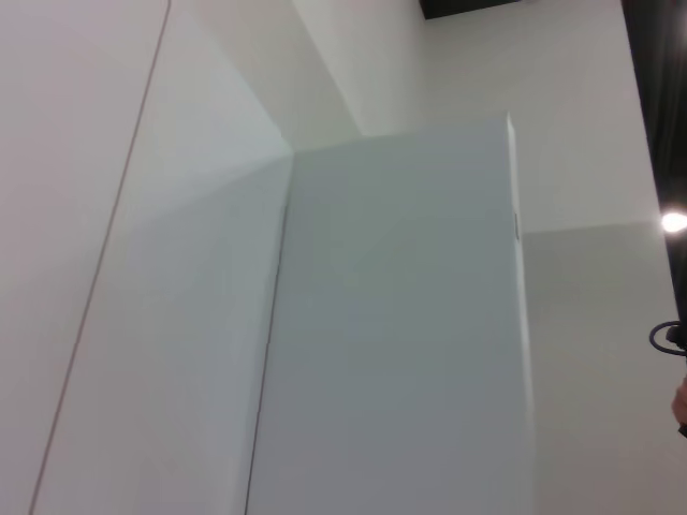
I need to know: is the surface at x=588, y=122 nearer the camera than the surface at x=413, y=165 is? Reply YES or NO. NO
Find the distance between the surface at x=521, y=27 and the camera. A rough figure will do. about 234 centimeters
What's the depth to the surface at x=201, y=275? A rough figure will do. about 81 centimeters
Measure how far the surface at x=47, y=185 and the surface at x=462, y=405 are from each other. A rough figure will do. about 54 centimeters
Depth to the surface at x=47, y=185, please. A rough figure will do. about 60 centimeters
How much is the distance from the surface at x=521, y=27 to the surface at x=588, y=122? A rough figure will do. about 52 centimeters
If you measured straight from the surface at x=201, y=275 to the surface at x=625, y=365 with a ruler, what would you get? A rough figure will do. about 122 centimeters
